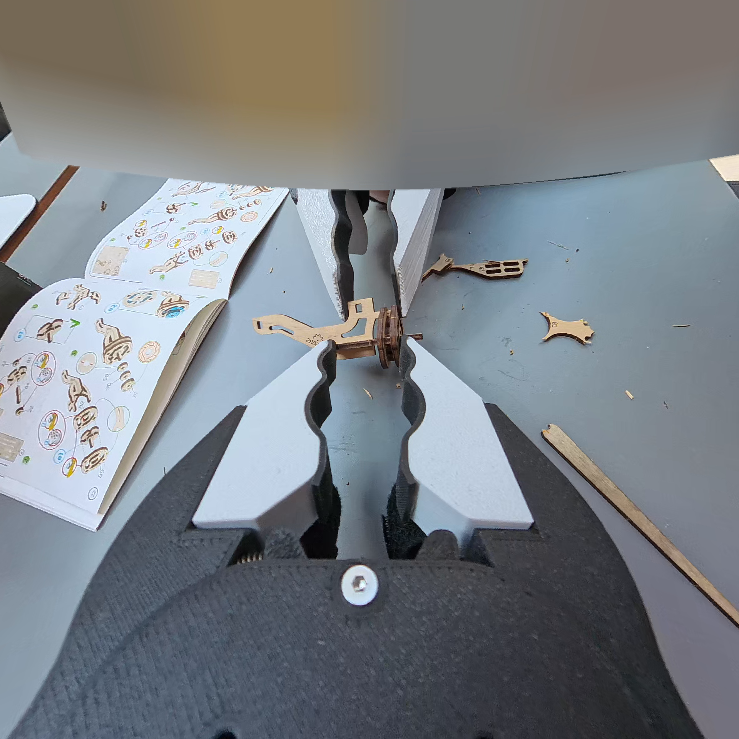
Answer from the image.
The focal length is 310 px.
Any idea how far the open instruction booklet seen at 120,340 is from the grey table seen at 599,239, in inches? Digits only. 12.4
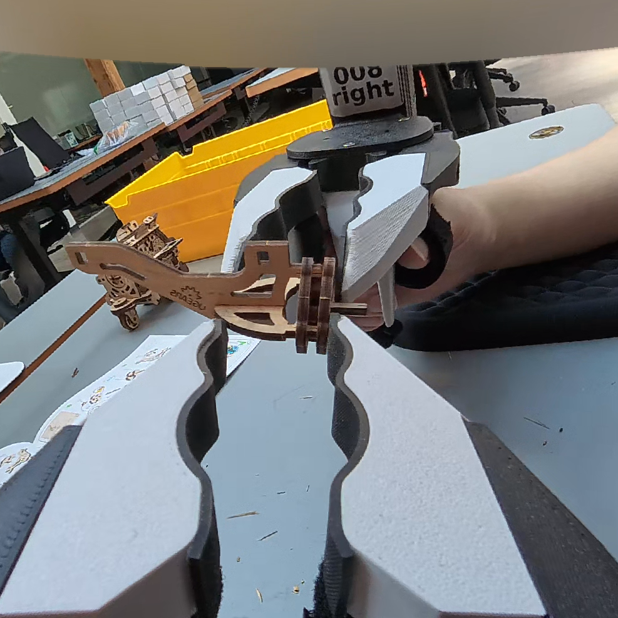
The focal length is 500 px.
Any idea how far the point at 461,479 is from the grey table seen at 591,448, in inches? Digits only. 7.3
